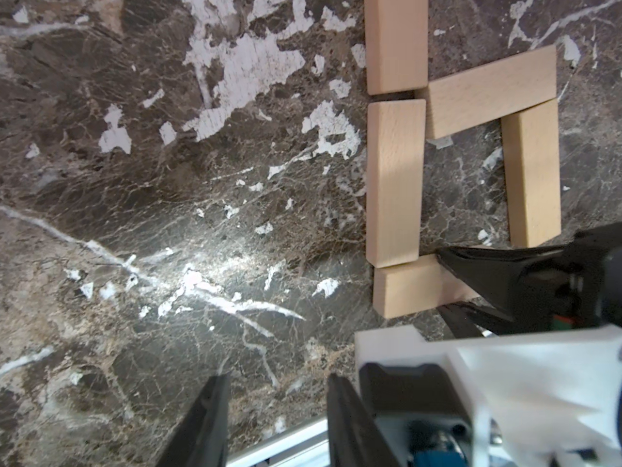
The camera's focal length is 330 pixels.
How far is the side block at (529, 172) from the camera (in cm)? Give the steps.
True size ≈ 3.4 cm
Edge pixels: (505, 174), (559, 171)
Apparent size = √((559 − 505)² + (174 − 171)²) = 54 px
Distance from the camera = focal length × true size ÷ apparent size = 330 × 3.4 ÷ 54 = 20.8 cm
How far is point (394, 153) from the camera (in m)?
0.181
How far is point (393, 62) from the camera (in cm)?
16.7
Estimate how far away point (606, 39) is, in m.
0.217
